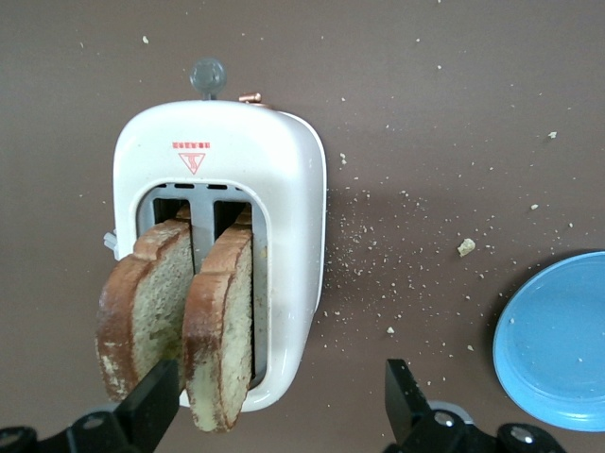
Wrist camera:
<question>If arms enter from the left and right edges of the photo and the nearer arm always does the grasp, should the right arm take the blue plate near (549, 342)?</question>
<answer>yes</answer>
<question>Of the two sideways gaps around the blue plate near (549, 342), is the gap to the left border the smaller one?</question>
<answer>no</answer>
